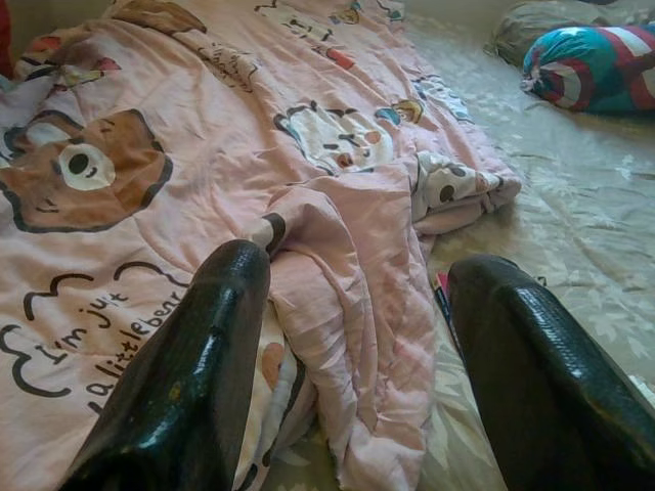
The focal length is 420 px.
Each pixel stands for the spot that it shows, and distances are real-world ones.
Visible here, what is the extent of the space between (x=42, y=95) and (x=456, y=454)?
0.595m

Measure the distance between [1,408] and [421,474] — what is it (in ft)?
0.893

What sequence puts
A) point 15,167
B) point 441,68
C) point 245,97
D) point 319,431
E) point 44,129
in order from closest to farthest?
point 319,431 < point 15,167 < point 44,129 < point 245,97 < point 441,68

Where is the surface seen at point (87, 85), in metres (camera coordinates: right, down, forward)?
(-0.291, -0.197, 0.492)

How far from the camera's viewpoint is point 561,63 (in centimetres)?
93.6

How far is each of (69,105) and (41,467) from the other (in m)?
0.394

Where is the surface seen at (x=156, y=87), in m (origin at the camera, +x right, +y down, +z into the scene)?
(-0.223, -0.208, 0.527)

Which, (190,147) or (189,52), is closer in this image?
(190,147)

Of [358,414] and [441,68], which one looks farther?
[441,68]

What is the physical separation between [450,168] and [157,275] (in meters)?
0.335

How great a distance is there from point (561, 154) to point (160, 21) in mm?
775

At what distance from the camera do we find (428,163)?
1.531 ft

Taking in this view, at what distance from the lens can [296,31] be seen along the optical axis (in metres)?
0.850

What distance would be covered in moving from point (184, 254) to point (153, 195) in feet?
0.245

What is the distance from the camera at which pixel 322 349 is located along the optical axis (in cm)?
26.8

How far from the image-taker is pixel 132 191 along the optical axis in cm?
39.0

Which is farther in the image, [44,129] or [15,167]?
[44,129]

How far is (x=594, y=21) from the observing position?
1.092m

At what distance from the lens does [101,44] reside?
576 mm

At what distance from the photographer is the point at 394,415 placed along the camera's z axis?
30.3cm

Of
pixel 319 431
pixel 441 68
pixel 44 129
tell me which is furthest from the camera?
pixel 441 68

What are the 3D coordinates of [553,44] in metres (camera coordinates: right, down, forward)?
(0.521, -0.478, 0.950)

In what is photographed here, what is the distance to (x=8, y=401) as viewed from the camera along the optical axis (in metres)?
0.233
